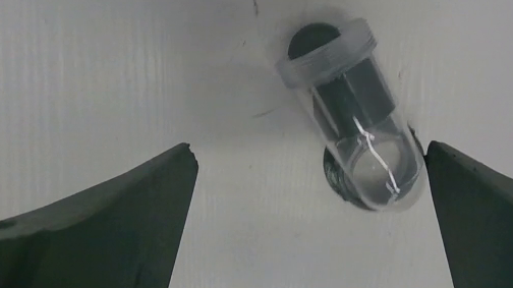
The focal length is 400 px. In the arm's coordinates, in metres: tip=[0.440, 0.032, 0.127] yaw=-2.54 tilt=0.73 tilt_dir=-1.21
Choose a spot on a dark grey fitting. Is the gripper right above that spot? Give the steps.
Dark grey fitting: pixel (337, 178)
Spot straight below the gripper: (275, 96)
Error right in the image ≈ 0.039 m
Error up in the image ≈ -0.056 m
Image right, in the arm's axes = (cos(yaw), sin(yaw)) = (cos(-2.54), sin(-2.54)) = (-0.824, -0.566)
Image up, in the arm's axes = (-sin(yaw), cos(yaw)) = (0.566, -0.824)
Move = error right * image right + error up * image up = 0.039 * (-0.824, -0.566) + (-0.056) * (0.566, -0.824) = (-0.064, 0.024) m
Goal = tip + move = (0.440, 0.032) + (-0.064, 0.024) = (0.376, 0.056) m
Distance to move = sqrt((-0.064)^2 + 0.024^2) = 0.068 m
Lined up (within 0.02 m)? 0.068 >= 0.02, so no
